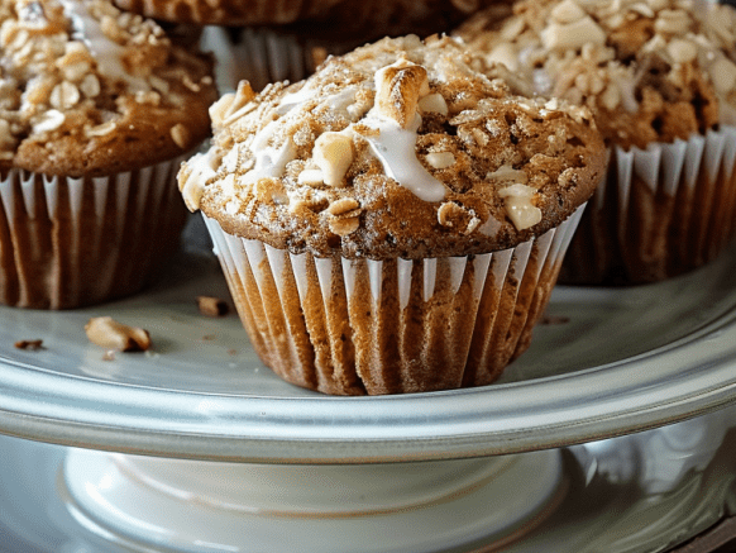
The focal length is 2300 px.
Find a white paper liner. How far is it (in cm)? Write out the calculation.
Pixel: (390, 311)
Edge pixels: (239, 314), (541, 309)
Span in the image = √((541 - 239)² + (314 - 309)²) = 302 px
True span ≈ 5.5 cm
Depth = focal length × true span / span in the image = 2300 × 5.5 / 302 = 41.9 cm
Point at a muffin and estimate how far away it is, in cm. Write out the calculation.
Pixel: (393, 215)
Edge pixels: (214, 238), (594, 184)
Span in the image = √((594 - 214)² + (238 - 184)²) = 384 px
True span ≈ 6.9 cm
Depth = focal length × true span / span in the image = 2300 × 6.9 / 384 = 41.3 cm
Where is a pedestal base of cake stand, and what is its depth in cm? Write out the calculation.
Pixel: (310, 506)
Edge pixels: (70, 506), (552, 506)
Span in the image = 552 - 70 = 482 px
True span ≈ 8.8 cm
Depth = focal length × true span / span in the image = 2300 × 8.8 / 482 = 42.0 cm
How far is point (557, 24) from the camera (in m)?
0.458
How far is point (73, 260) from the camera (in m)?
0.449
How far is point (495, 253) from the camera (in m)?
0.407
